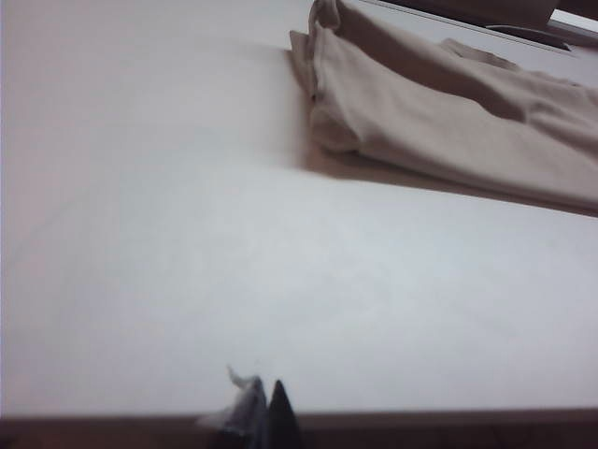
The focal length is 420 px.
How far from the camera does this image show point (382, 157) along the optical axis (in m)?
0.335

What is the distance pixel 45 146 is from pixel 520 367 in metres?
0.323

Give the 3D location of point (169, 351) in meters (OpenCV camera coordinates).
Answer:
(-0.066, 0.061, 0.206)

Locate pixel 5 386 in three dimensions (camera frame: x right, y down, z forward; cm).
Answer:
(-12.7, 6.8, 17.8)

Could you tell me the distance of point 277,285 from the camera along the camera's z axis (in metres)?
0.246

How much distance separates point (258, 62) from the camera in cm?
40.6

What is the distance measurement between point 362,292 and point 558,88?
431 mm

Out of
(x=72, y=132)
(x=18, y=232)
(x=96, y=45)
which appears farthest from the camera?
(x=96, y=45)

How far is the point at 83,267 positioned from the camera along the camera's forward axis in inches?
8.79

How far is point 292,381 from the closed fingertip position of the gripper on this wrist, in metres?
0.123

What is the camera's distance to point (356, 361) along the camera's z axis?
0.228 meters

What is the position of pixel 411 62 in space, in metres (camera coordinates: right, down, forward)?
(0.105, -0.164, 0.428)

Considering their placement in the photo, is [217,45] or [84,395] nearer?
[84,395]

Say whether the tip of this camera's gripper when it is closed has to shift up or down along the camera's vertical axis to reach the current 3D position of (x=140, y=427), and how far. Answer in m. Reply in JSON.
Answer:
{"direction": "down", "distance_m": 0.050}

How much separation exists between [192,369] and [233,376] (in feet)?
0.064

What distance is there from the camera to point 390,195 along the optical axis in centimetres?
32.8

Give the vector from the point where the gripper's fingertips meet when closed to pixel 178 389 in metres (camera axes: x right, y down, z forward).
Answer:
(-0.049, 0.037, 0.101)

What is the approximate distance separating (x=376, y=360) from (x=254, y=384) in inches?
2.68

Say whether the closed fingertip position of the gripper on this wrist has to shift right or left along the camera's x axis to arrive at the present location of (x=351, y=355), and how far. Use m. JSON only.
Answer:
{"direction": "right", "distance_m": 0.033}

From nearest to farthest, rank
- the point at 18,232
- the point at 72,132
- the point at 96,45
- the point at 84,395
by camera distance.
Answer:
the point at 84,395 → the point at 18,232 → the point at 72,132 → the point at 96,45

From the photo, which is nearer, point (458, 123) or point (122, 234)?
point (122, 234)

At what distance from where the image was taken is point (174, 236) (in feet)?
0.823

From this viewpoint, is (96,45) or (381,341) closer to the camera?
(381,341)

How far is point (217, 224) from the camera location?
26.5 centimetres

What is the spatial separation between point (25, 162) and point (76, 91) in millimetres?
81

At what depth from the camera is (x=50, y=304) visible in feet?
0.676

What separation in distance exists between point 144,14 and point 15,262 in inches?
11.58
